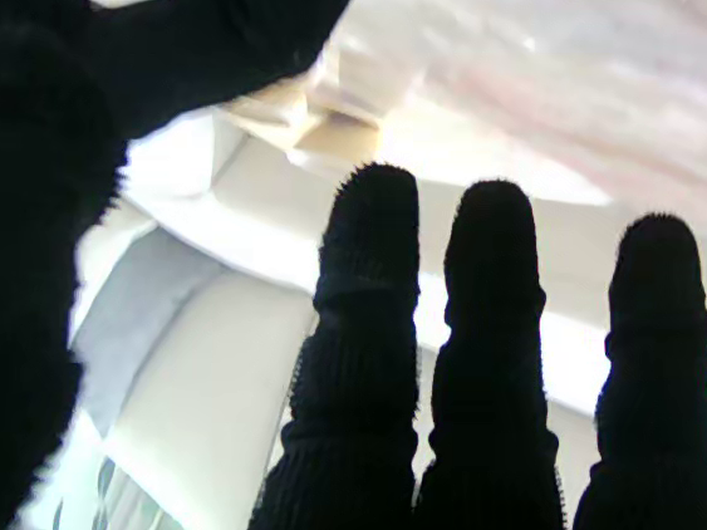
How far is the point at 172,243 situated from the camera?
0.71 m

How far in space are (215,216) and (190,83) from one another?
0.51 metres

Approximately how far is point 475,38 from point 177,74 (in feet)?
0.49

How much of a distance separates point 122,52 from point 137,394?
0.55 m

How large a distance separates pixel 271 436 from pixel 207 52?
447 mm

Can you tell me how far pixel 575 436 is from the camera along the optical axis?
0.44 meters

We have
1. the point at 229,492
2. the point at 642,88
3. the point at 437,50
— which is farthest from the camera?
the point at 229,492

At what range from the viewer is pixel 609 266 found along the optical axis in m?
0.43

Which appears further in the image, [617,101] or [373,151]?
[373,151]

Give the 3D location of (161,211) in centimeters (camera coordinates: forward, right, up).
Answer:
(71.9, -18.6, 5.5)

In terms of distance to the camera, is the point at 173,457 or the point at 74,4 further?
the point at 173,457

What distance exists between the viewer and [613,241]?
440 millimetres

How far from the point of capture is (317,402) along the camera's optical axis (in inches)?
4.97

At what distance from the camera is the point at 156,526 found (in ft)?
1.92

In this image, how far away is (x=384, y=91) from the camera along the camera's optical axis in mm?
458

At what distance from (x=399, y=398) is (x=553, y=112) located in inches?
8.90

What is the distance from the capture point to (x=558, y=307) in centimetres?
44.4

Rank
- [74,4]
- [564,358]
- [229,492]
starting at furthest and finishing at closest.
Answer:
[229,492]
[564,358]
[74,4]

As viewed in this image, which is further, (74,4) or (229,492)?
(229,492)

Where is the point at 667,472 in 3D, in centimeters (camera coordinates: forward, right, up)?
(11.5, 5.5, -3.6)

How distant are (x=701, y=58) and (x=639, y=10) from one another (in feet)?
0.09

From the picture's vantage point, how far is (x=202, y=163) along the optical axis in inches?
28.27

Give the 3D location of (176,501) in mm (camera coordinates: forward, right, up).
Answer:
(588, -135, -186)
